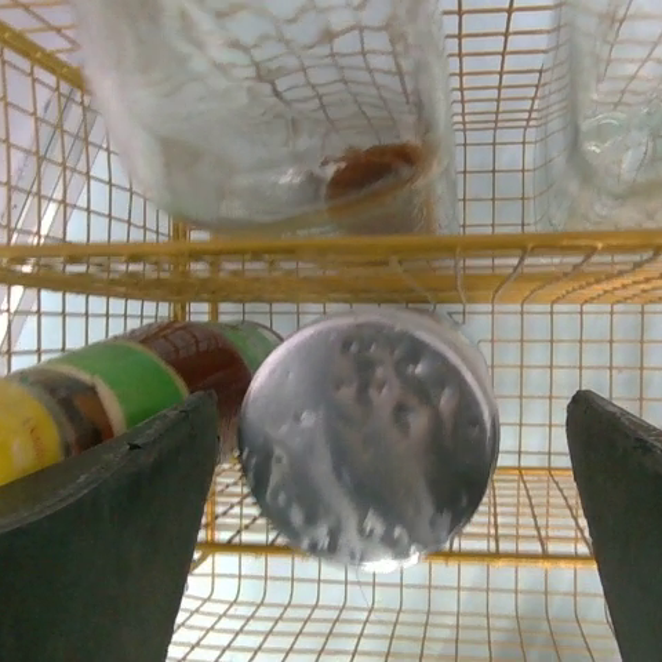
1. How wide should I open the fingers to get around the silver-lidded jar located at column 367, row 414?
A. 2.7 centimeters
B. 3.9 centimeters
C. 8.2 centimeters
D. 5.7 centimeters
D
2. What is the depth value of the silver-lidded jar located at column 367, row 414?
A. 22.5 centimeters
B. 12.7 centimeters
C. 70.4 centimeters
D. 39.8 centimeters
B
